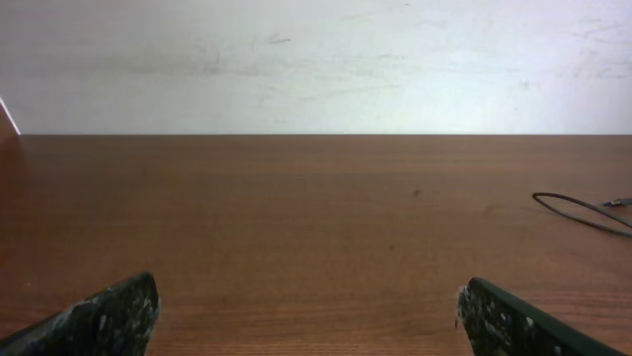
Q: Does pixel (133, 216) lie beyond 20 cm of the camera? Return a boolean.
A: true
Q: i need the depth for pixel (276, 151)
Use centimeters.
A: Pixel (276, 151) sits about 56.3 cm away.
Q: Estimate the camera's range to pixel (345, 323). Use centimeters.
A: Estimated at 27.2 cm.
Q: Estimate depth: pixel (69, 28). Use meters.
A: About 0.545 m.
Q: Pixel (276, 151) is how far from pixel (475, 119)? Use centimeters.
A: roughly 39.5 cm
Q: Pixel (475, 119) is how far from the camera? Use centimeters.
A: Maybe 63.1 cm.
